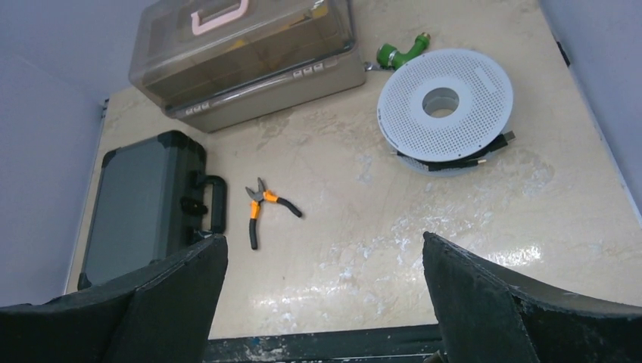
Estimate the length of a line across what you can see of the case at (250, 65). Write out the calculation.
True size ~ 42.5 cm
Opposite edges: (131, 65), (362, 65)
Apparent size = 362 - 131 = 231 px
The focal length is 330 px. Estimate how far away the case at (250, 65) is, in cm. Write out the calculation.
Depth = focal length * true size / apparent size = 330 * 42.5 / 231 = 60.7 cm
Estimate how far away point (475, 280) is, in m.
0.095
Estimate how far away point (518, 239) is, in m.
0.464
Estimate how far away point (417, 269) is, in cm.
50.2
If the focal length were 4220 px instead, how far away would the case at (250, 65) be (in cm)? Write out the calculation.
Depth = focal length * true size / apparent size = 4220 * 42.5 / 231 = 776.4 cm
